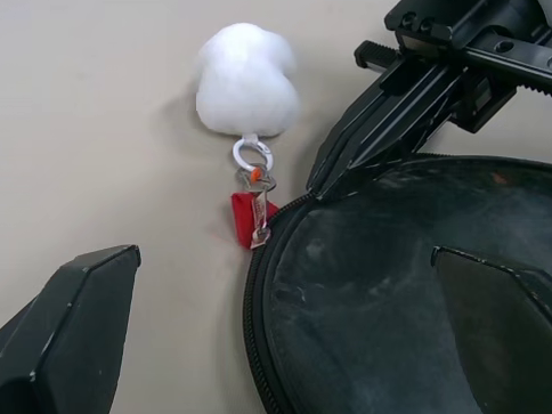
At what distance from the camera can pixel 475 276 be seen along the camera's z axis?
9.0 centimetres

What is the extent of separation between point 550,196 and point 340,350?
0.394 ft

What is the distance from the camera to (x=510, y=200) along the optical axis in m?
0.201

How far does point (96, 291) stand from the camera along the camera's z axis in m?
0.075

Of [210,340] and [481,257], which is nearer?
[481,257]

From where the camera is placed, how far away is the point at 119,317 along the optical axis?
0.086 metres

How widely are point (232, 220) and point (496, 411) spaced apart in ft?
0.485

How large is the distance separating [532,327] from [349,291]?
9.9 cm

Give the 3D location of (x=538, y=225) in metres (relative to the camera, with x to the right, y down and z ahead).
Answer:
(0.111, 0.008, 0.195)

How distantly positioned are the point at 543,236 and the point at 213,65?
17.1 centimetres

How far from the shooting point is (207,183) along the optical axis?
22.8 cm

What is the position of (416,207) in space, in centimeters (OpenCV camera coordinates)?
(5.9, 0.0, 19.4)

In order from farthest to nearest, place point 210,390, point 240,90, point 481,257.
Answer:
point 240,90, point 210,390, point 481,257

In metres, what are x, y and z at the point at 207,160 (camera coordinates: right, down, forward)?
(-0.037, -0.025, 0.240)

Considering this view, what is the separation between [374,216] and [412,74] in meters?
0.063

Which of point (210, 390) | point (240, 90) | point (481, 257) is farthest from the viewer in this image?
point (240, 90)

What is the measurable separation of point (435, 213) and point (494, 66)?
6.1 cm

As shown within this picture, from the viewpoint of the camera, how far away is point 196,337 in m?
0.170

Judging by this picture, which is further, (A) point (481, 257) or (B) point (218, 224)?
(B) point (218, 224)

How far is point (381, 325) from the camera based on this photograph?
0.528 ft

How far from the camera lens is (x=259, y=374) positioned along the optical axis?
150mm

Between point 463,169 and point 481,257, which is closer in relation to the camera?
point 481,257

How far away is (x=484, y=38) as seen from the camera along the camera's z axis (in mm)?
177
